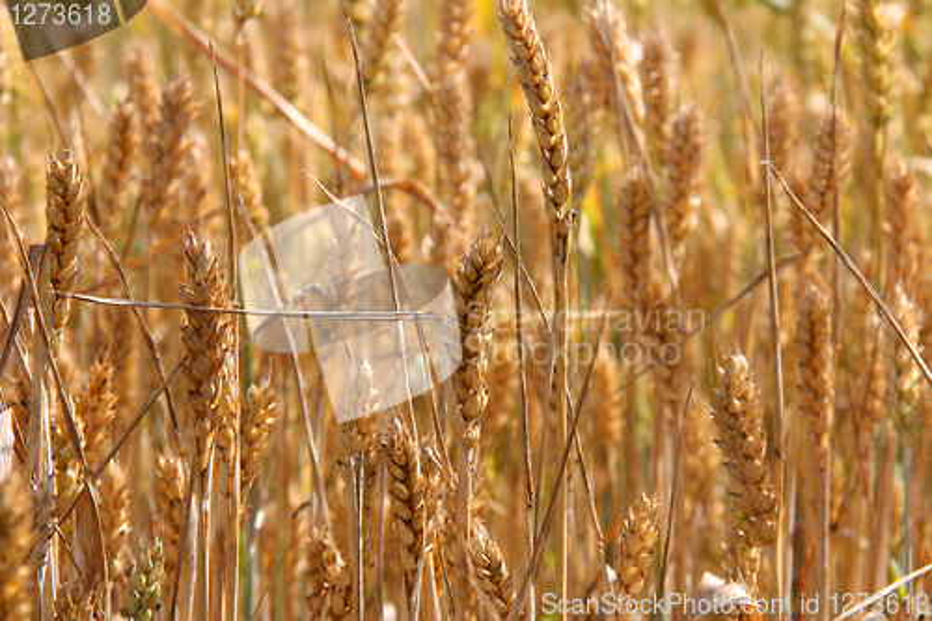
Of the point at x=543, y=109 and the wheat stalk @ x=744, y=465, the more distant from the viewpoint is the wheat stalk @ x=744, y=465.
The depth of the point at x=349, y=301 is 45.3 cm.
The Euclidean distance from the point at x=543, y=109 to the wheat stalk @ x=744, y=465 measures 14.9 cm.
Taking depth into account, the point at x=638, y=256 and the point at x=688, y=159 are 5.1 cm apart.
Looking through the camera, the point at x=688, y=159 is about 53.4 cm away.
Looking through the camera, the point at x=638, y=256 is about 53.4 cm away.
